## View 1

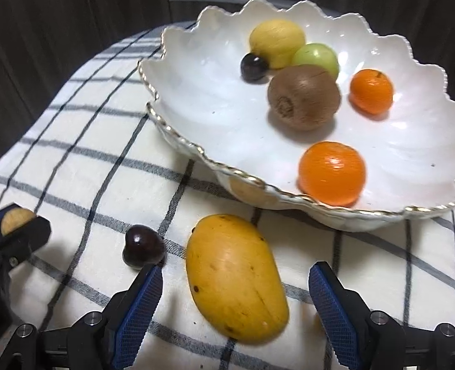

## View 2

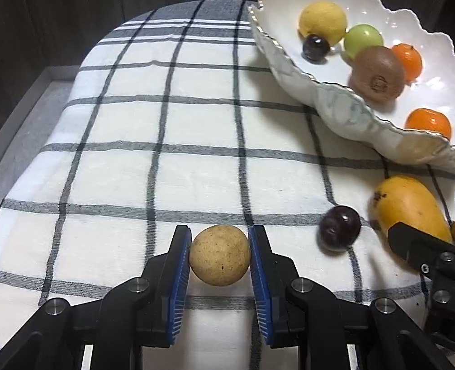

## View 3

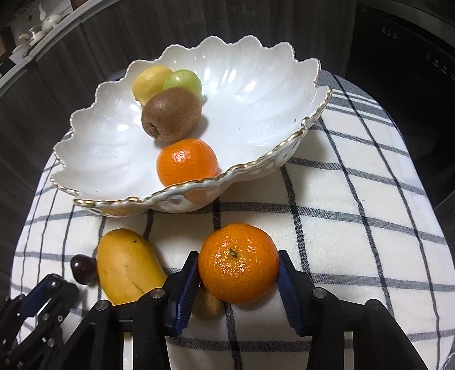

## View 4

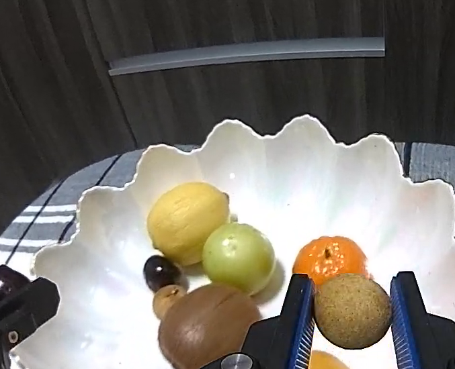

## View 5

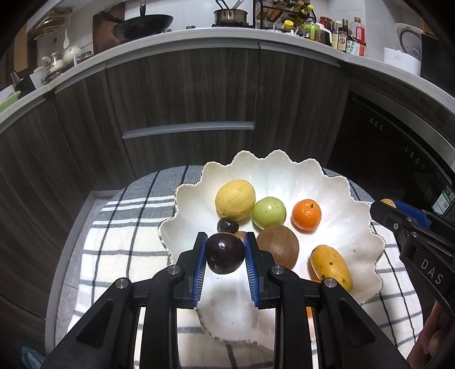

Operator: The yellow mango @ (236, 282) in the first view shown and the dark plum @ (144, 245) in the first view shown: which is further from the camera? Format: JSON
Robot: {"answer": "dark plum"}
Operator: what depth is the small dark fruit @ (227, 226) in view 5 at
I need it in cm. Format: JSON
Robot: {"answer_cm": 22.6}
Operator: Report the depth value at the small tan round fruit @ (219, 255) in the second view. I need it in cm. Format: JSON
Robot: {"answer_cm": 10.3}
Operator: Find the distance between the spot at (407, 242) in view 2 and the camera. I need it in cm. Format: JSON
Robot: {"answer_cm": 12.2}
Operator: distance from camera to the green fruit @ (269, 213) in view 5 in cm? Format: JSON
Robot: {"answer_cm": 22.1}
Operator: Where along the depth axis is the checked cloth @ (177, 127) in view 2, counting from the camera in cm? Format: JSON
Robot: {"answer_cm": 20.8}
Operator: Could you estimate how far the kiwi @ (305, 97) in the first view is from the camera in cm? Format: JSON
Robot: {"answer_cm": 17.3}
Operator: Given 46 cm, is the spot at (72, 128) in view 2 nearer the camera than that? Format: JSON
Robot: {"answer": true}
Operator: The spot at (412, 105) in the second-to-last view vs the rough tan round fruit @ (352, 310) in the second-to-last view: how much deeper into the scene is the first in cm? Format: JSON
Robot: {"answer_cm": 60.5}
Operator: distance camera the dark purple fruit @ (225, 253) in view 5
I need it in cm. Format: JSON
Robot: {"answer_cm": 10.1}
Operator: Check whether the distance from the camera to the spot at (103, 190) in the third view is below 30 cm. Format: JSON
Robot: {"answer": true}
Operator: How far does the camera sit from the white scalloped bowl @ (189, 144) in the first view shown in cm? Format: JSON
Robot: {"answer_cm": 13.2}
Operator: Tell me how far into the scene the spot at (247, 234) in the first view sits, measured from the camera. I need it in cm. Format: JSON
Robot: {"answer_cm": 13.4}
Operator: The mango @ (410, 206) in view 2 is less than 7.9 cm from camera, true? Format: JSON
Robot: {"answer": false}
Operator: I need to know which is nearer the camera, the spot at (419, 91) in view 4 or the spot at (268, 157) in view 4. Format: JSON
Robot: {"answer": "spot at (268, 157) in view 4"}
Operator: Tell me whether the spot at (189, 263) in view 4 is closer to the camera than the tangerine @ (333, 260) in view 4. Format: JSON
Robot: {"answer": false}
